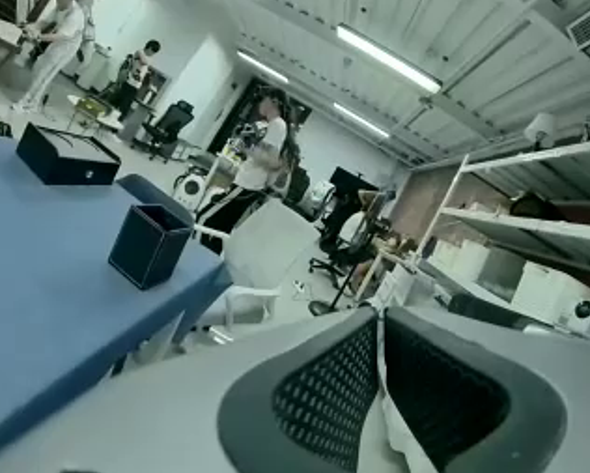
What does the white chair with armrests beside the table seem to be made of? White plastic
Camera-to-holder located at (152,245) range? Tell me briefly. I'd estimate 0.49m.
Please report the distance between the lens and the surface at (389,103). Tell me briefly. The surface at (389,103) sits about 4.13m away.
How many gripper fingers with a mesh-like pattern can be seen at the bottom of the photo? There are two gripper fingers.
The surface at (344,128): more than 3m from the lens or not? Return a boolean. true
Please compute the straight-line distance between the holder located at (152,245) and the surface at (258,73). Tell me briefly. Approximately 5.21m.
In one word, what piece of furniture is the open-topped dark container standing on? Table
